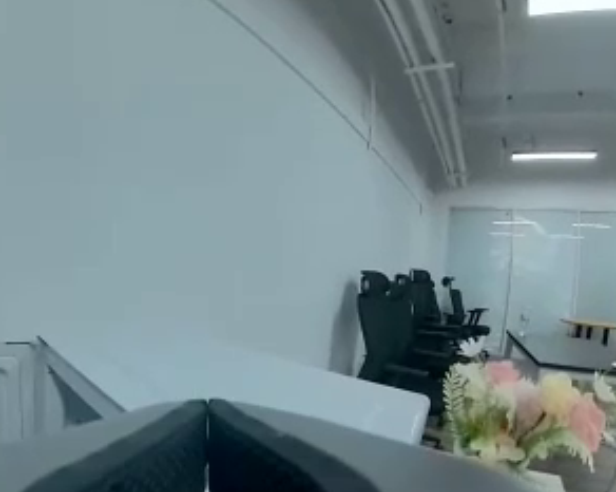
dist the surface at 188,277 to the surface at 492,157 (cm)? Approximately 526.3 cm.
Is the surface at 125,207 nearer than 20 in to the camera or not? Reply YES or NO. NO.
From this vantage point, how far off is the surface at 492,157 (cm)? Maybe 484.9 cm.
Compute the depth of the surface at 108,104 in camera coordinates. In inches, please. 27.3 in from the camera.
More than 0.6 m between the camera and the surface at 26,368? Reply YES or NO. NO.
